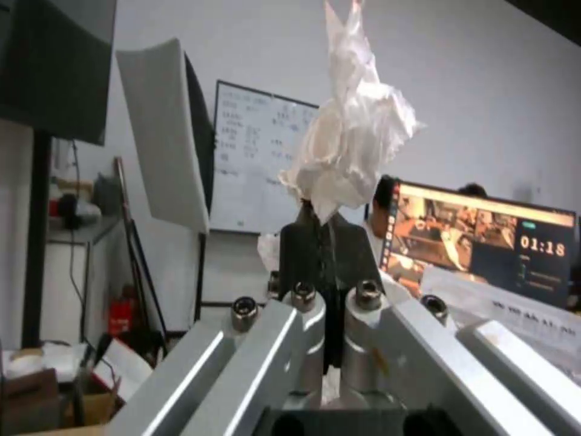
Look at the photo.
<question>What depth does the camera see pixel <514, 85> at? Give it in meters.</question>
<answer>~3.50 metres</answer>
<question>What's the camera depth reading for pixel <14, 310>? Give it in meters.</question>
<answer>~1.07 metres</answer>
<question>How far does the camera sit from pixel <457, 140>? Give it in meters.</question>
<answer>~3.37 metres</answer>
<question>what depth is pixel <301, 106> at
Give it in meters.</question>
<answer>~2.82 metres</answer>
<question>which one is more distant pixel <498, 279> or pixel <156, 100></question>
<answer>pixel <156, 100></answer>
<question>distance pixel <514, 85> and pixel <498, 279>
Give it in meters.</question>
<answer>~3.36 metres</answer>
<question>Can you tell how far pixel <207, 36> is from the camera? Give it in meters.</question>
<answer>~2.62 metres</answer>
